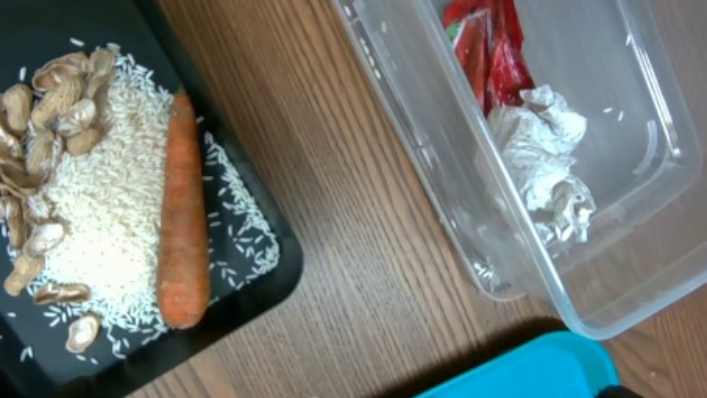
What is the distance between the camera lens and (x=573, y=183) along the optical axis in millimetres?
263

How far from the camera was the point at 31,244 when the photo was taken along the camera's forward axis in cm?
26.5

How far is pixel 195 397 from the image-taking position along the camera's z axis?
299 millimetres

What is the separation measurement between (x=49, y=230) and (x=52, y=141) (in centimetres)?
4.7

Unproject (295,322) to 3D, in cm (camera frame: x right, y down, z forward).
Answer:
(-3.6, 7.6, 31.0)

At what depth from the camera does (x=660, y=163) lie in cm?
35.6

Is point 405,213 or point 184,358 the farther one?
point 405,213

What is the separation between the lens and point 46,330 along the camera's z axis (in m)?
0.275

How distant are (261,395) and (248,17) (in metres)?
0.225

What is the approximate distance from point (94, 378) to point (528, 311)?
0.277m

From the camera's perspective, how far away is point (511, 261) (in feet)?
1.065

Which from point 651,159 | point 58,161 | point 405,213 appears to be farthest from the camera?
point 651,159

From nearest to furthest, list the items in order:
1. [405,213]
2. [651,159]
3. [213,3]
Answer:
1. [213,3]
2. [405,213]
3. [651,159]

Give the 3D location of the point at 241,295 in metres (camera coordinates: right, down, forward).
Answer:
(-0.067, 0.058, 0.299)

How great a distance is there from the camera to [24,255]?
0.267 meters

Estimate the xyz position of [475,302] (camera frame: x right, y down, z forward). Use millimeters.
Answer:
(81, 69, 336)

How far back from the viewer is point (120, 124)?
0.271 metres

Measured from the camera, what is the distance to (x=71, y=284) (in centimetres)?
27.4

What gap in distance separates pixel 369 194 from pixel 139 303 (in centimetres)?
14.8

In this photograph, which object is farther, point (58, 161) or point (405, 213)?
point (405, 213)

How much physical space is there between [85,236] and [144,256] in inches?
1.27

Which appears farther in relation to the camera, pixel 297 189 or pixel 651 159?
pixel 651 159

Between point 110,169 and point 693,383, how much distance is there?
44.1 centimetres
